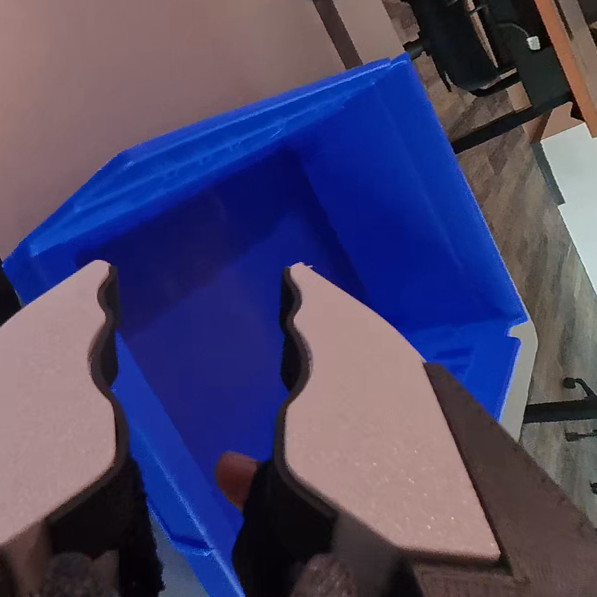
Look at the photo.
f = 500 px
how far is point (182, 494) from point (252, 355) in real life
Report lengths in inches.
Roughly 5.2 inches.

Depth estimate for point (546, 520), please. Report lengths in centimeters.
Approximately 7.5 centimeters.

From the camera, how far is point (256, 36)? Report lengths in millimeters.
I'd estimate 414 millimeters.

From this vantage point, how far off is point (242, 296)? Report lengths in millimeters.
Maybe 320 millimeters.

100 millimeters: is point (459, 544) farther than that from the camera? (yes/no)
No.

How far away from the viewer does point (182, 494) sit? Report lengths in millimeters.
Point (182, 494) sits about 190 millimeters away.

